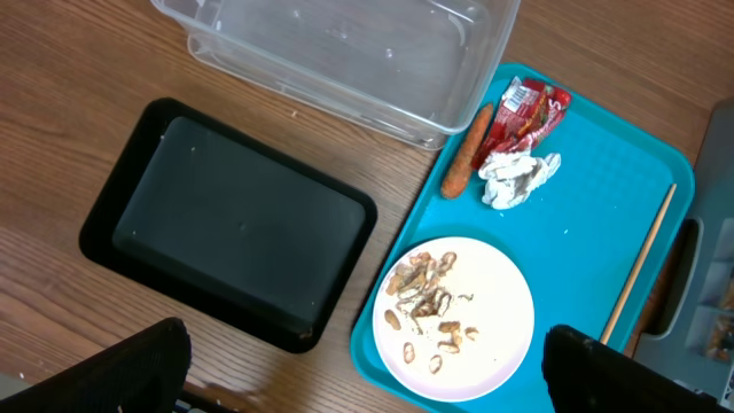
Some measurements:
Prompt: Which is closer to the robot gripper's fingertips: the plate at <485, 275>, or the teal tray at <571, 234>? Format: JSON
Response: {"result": "plate"}

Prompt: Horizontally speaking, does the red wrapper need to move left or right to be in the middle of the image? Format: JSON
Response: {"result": "left"}

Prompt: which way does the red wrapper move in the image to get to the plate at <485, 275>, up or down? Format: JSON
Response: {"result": "down"}

